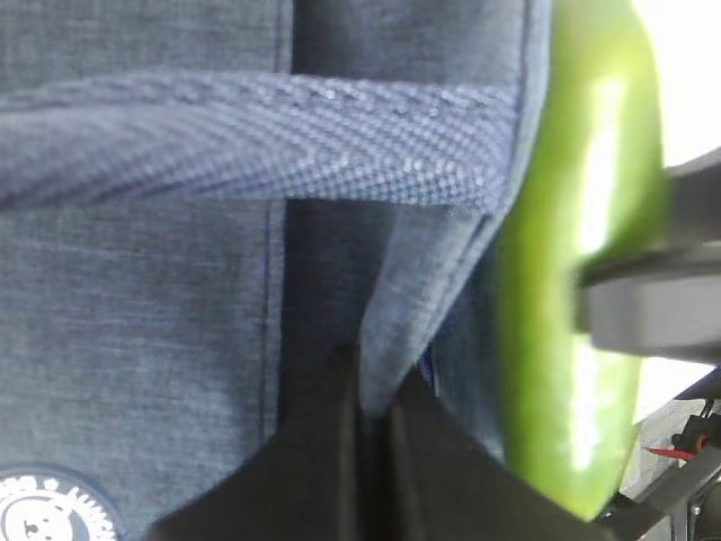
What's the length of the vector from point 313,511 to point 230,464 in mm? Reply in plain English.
~70 mm
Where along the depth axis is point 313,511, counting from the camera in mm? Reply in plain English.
Around 61 mm.
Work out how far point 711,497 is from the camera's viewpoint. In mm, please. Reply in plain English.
Looks like 510 mm.
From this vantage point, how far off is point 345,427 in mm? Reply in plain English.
Approximately 84 mm.
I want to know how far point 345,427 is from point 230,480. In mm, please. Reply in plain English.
Around 21 mm.
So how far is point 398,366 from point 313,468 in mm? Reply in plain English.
Around 35 mm.
